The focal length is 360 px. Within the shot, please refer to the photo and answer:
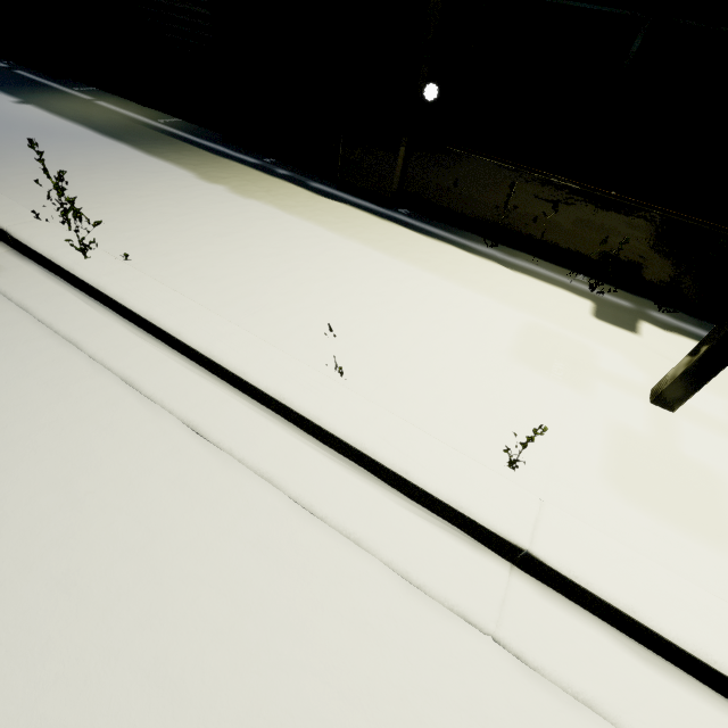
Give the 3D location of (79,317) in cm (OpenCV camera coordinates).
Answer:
(-231, -37, 295)

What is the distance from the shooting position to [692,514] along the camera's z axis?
2295 mm

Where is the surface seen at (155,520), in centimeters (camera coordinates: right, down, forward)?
(-116, 87, 202)

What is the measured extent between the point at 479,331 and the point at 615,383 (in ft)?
4.00

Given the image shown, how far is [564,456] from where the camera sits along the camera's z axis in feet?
8.07

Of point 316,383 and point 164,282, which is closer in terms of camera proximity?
point 316,383

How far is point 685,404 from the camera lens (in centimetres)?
306

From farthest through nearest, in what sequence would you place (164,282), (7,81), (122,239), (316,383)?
1. (7,81)
2. (122,239)
3. (164,282)
4. (316,383)

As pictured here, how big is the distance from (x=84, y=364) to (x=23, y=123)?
5.54 m

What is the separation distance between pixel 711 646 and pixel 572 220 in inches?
165

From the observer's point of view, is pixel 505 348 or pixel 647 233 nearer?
pixel 505 348

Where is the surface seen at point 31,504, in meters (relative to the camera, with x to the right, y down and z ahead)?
(-1.81, 0.76, 1.98)

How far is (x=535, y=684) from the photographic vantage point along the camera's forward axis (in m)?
1.77

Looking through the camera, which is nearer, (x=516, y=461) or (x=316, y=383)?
(x=516, y=461)

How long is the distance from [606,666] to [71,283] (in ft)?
15.2

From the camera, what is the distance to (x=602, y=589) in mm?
1845

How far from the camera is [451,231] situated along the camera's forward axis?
5.05 metres

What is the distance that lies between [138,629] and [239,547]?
1.72 feet

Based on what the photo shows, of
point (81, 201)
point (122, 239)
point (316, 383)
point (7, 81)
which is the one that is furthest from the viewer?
point (7, 81)

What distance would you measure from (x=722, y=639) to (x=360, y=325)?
2.79m

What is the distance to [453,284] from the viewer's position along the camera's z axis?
394 cm

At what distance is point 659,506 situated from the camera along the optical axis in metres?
2.29

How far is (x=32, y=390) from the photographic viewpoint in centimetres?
248
